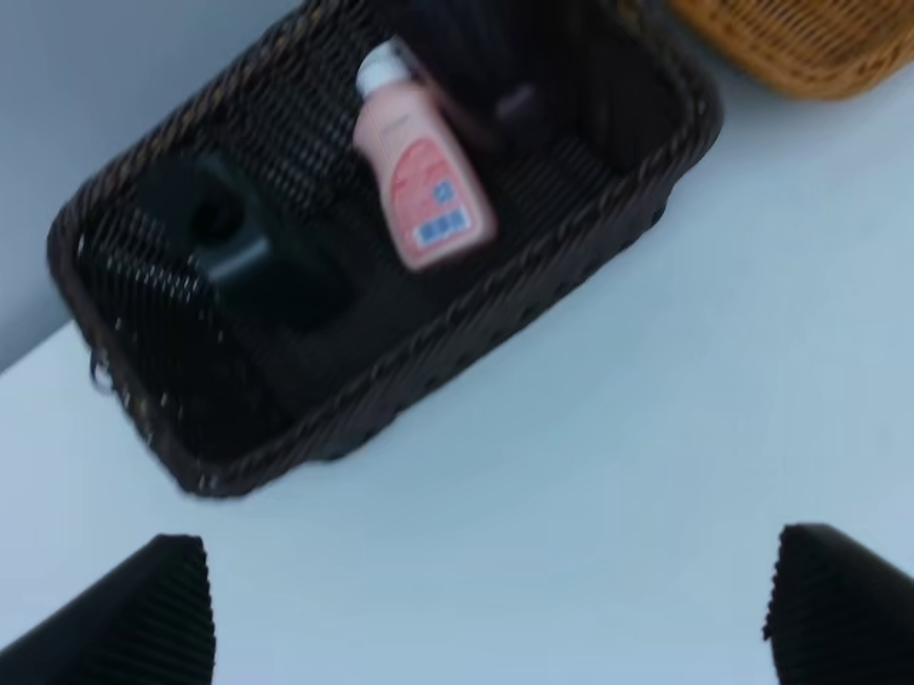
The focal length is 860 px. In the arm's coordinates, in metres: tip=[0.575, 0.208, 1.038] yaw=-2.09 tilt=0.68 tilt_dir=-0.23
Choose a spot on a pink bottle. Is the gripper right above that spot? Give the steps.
Pink bottle: pixel (422, 179)
Spot straight below the gripper: (619, 560)
Offset right in the picture ~ -0.084 m
Offset up in the picture ~ 0.189 m
Picture right, in the arm's axes = (cos(yaw), sin(yaw)) = (cos(-2.09), sin(-2.09)) = (-0.496, -0.868)
Picture up, in the arm's axes = (-sin(yaw), cos(yaw)) = (0.868, -0.496)
Move = offset right * picture right + offset up * picture up = -0.084 * (-0.496, -0.868) + 0.189 * (0.868, -0.496) = (0.206, -0.021) m
Target = tip + move = (0.575, 0.208) + (0.206, -0.021) = (0.781, 0.187) m
Length of the move = sqrt(0.206**2 + (-0.021)**2) = 0.207 m
Lined up (within 0.02 m)? 0.207 >= 0.02, so no
